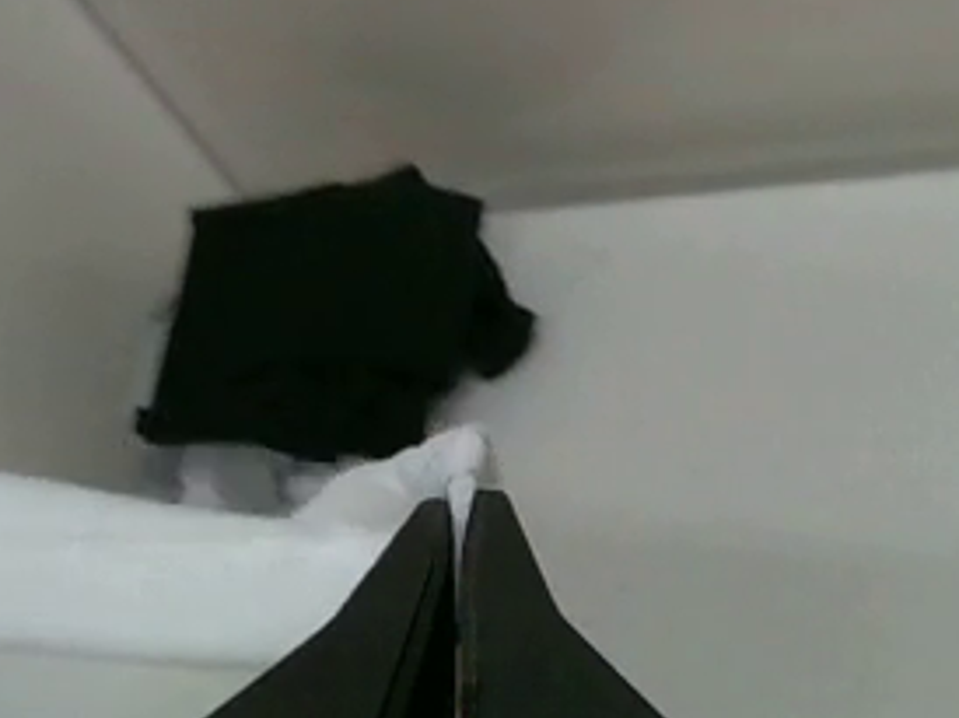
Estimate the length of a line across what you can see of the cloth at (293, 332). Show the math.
Physical span ~ 22.4 cm
Endpoints: (167, 359), (507, 289)
Apparent span = sqrt((507 - 167)**2 + (359 - 289)**2) = 347 px
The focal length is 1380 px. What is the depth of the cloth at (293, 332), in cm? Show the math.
Distance from the camera = focal length * physical span / apparent span = 1380 * 22.4 / 347 = 89.1 cm
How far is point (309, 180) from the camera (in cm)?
107.3
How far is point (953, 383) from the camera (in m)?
0.669
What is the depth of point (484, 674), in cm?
9.5
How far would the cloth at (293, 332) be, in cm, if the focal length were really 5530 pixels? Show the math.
Distance from the camera = focal length * physical span / apparent span = 5530 * 22.4 / 347 = 357.0 cm
